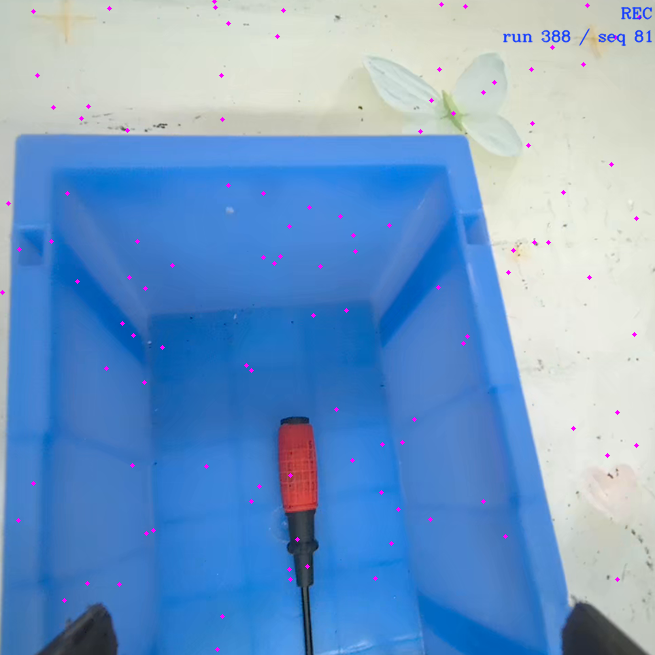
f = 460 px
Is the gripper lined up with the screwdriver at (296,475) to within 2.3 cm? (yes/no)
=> no
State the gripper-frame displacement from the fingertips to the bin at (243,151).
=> 3.2 cm left, 8.2 cm up, 10.7 cm forward
